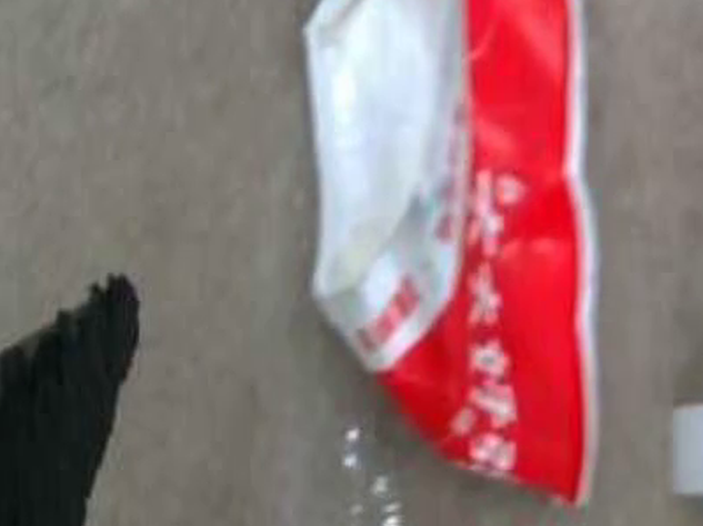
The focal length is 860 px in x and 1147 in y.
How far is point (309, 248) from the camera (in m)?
0.285
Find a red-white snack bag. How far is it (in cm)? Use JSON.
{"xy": [446, 30], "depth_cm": 27.1}
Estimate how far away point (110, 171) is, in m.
0.269
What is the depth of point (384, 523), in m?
0.281
